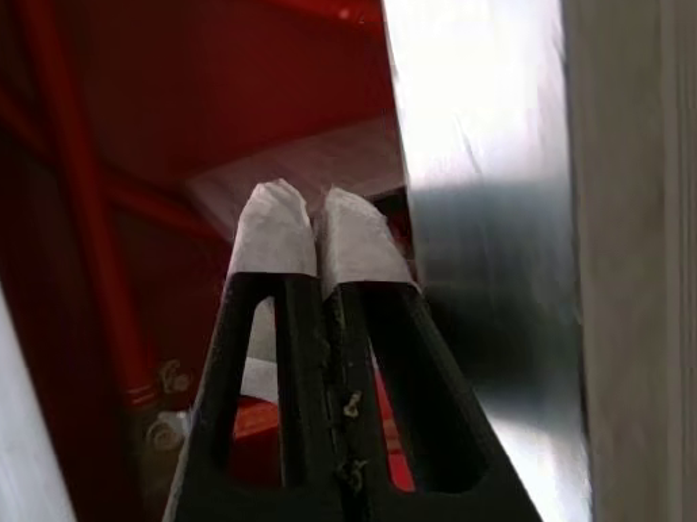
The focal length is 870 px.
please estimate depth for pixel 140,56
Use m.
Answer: Pixel 140,56 sits about 0.513 m away.
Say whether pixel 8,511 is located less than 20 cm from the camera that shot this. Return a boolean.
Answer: False
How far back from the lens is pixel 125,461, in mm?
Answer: The camera is 499 mm from pixel 125,461.
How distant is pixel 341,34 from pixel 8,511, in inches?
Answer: Best guess: 13.8 in.
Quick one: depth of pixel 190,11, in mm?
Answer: About 521 mm.
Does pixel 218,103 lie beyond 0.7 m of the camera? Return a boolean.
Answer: False
